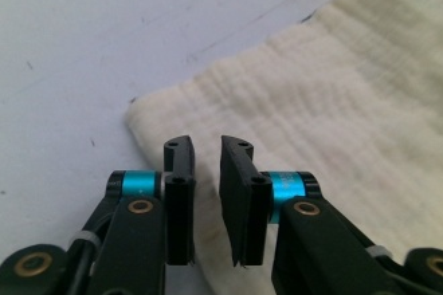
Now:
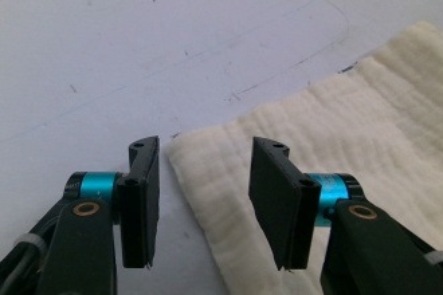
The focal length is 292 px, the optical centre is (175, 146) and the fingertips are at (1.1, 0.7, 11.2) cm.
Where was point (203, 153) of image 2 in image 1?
[159, 114]
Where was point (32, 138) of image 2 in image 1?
out of view
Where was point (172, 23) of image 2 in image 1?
out of view
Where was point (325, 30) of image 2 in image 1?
out of view
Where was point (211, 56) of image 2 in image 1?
[168, 21]
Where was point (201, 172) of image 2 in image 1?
[158, 131]
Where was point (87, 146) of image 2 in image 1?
[47, 119]
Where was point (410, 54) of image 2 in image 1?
out of view
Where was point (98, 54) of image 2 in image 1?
[53, 29]
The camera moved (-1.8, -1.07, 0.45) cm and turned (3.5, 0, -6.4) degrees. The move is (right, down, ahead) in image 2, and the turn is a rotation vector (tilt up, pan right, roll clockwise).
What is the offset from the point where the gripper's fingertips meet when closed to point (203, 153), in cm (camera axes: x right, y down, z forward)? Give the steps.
Same point in image 1: (159, 114)
Lens distortion: small
Corrected for the turn = (159, 114) rotated by (-3.5, 0, 6.4) degrees = (162, 130)
Shift in x = 162 − 203 = -41 px
Pixels from centre = 162 − 175 = -13 px
Depth = (focal length × move right − pixels from centre × move ahead) ÷ shift = (292 × (-1.8) − (-13) × 0.45) ÷ (-41) = (-525.6 − (-5.85)) ÷ (-41) = -519.75 ÷ (-41) = 12.7 cm
Right of the camera = (x − centre x) × depth ÷ focal length = (203 − 175) × 12.7 ÷ 292 = 1.2 cm
Down from the camera = (y − centre y) × depth ÷ focal length = (153 − 146) × 12.7 ÷ 292 = 0.3 cm
From the fingertips = (right, down, depth) − fingertips = (1.2, 0.3, 12.7) − (1.1, 0.7, 11.2) = (0.1, -0.4, 1.5) cm
Between the fingers? maybe
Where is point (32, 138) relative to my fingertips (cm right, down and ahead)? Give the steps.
Same point in image 1: out of view, so can't triangulate
Depth ≈ 12.4 cm
Right of the camera = (x − centre x) × depth ÷ focal length = (32 − 175) × 12.4 ÷ 292 = -6.1 cm
Down from the camera = (y − centre y) × depth ÷ focal length = (138 − 146) × 12.4 ÷ 292 = -0.3 cm
From the fingertips = (right, down, depth) − fingertips = (-6.1, -0.3, 12.4) − (1.1, 0.7, 11.2) = (-7.2, -1.0, 1.2) cm
Between the fingers? no
